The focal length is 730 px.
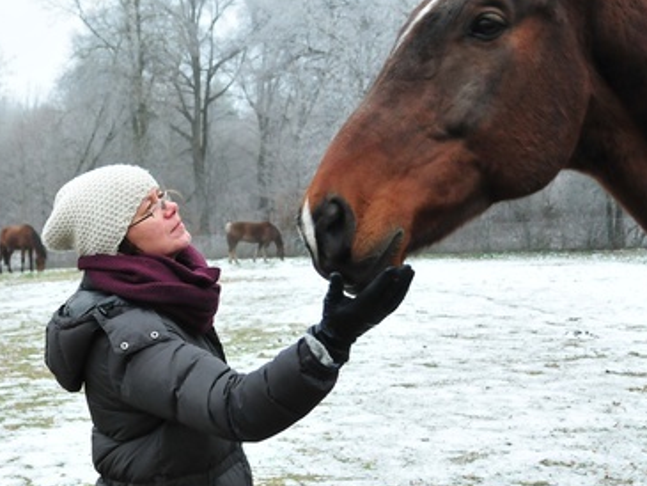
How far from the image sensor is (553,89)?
209 cm

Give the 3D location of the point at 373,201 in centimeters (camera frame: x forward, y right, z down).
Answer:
(180, 11, -10)

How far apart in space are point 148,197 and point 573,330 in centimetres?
1052

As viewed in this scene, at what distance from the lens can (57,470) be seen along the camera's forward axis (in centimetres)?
545

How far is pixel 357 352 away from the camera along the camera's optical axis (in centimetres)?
1059

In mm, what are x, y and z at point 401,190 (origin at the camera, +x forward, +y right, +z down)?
(1862, 184, -128)

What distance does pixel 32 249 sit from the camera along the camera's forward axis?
110 feet

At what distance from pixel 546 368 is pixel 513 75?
7746 millimetres

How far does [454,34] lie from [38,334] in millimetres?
12269

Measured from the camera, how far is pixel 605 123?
228 centimetres

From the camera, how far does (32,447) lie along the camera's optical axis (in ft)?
19.8

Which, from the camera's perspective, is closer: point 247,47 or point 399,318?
point 399,318

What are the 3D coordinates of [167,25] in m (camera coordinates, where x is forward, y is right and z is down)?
(40.53, -8.82, -12.23)

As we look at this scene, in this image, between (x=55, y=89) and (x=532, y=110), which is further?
(x=55, y=89)

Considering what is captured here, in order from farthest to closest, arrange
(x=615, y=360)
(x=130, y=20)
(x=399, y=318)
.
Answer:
(x=130, y=20) → (x=399, y=318) → (x=615, y=360)

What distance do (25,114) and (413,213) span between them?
4893 cm

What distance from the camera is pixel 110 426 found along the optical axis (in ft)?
6.66

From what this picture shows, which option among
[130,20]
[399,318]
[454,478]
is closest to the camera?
[454,478]

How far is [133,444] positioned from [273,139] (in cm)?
3801

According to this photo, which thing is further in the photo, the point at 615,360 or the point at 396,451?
the point at 615,360

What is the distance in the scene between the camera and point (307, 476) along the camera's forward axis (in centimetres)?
548

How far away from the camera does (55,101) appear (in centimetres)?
4240

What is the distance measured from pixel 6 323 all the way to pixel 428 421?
10614 millimetres
